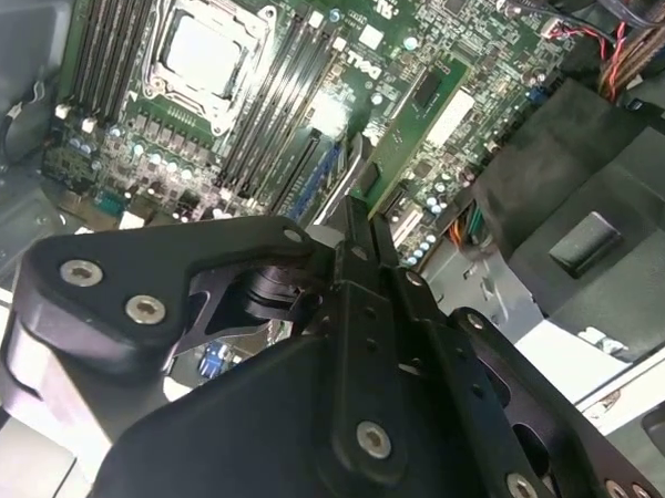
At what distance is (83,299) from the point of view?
67mm

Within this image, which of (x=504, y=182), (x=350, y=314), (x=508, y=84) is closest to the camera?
(x=350, y=314)

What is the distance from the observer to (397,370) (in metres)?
0.080

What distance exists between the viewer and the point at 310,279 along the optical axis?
11.7 centimetres

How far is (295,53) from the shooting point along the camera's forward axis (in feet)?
0.999

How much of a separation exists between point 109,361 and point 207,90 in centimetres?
28.9

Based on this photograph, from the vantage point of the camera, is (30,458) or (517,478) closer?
(517,478)

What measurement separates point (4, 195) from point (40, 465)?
1.837m

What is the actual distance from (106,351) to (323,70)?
28.4 centimetres

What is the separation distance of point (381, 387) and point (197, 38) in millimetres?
296

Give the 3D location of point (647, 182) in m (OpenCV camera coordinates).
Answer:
(0.149, -0.032, 0.205)

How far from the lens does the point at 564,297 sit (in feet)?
0.749

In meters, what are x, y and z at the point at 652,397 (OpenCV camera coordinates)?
(0.369, 0.172, 0.503)

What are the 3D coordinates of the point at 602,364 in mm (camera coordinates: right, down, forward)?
(157, 67, 254)

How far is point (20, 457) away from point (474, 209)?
6.588ft

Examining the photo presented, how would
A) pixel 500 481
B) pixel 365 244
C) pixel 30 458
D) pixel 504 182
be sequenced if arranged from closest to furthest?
pixel 500 481, pixel 365 244, pixel 504 182, pixel 30 458

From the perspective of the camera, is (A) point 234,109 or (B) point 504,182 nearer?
(B) point 504,182

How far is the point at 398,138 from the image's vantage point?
0.536 feet

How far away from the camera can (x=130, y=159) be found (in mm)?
359

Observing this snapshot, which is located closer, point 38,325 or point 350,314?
point 38,325

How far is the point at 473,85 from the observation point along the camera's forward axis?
311 mm

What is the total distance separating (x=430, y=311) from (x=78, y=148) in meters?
0.351

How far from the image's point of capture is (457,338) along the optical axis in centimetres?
9.8
